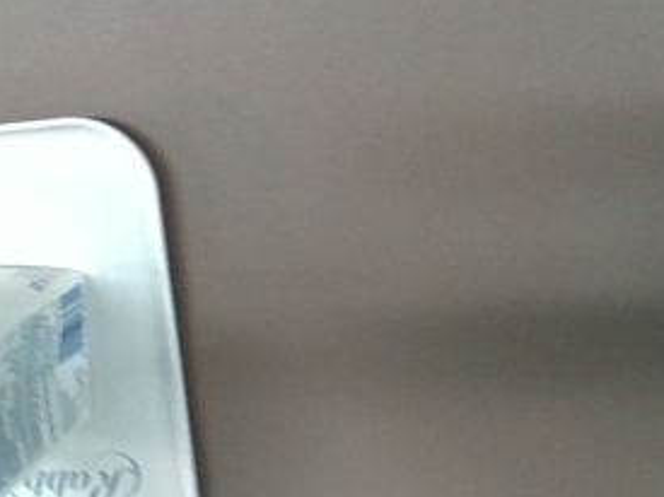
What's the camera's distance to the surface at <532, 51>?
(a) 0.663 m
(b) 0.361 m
b
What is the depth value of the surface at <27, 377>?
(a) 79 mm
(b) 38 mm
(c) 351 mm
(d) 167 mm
c
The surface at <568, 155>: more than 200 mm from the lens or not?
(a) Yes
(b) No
a
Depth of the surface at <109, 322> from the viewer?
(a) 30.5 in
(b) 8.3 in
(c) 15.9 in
c
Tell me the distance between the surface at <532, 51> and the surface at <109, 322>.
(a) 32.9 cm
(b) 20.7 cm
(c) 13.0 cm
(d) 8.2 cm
b
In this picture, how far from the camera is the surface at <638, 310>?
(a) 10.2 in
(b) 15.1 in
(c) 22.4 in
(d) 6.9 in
b
